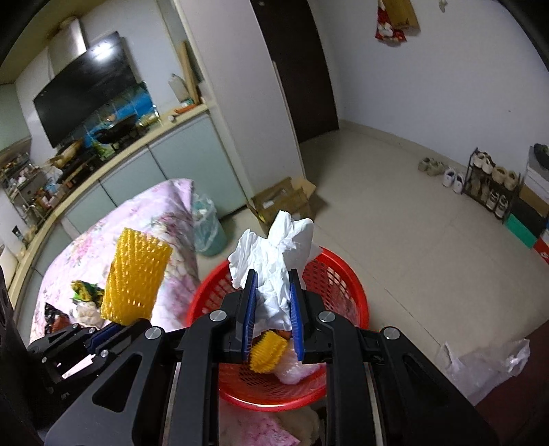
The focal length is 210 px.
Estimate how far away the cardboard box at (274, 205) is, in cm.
109.7
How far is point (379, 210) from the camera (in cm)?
112.8
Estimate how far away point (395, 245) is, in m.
0.938
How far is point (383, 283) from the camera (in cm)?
82.5
